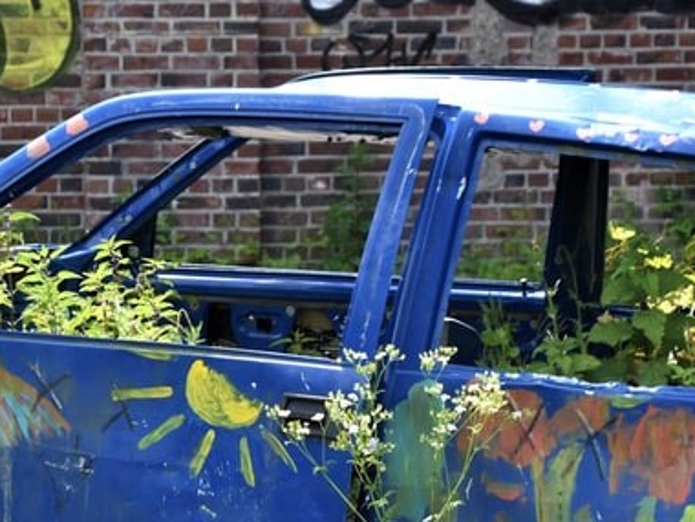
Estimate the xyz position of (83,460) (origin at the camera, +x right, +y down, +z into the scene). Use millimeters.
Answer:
(-599, 451, 4455)

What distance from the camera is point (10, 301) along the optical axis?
16.0 feet

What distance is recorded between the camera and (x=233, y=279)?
5674 millimetres

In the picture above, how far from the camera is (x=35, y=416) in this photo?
449 cm

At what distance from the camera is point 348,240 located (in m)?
11.2

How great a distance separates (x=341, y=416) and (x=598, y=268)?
1329mm

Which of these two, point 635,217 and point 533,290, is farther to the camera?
point 635,217

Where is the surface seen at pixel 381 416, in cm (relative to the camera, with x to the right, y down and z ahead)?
(7, 33, 425)

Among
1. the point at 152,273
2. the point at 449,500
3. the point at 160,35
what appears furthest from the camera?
the point at 160,35

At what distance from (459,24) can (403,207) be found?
22.8 feet

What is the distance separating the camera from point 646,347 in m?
4.54

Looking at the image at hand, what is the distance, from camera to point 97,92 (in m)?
11.1

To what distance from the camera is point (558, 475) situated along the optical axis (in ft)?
13.9

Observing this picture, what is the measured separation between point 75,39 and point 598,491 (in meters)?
7.42

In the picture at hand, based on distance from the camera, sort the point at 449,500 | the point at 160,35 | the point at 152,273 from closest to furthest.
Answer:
the point at 449,500 → the point at 152,273 → the point at 160,35

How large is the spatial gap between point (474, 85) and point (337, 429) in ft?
3.23

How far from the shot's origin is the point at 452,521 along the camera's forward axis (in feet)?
14.1

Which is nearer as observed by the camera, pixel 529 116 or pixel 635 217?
pixel 529 116

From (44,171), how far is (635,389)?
147 cm

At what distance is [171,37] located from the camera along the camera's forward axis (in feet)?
36.5

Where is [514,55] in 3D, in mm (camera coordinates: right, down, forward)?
(949, -1160, 11352)

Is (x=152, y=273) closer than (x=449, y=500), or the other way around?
(x=449, y=500)

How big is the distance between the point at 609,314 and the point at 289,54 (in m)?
6.54
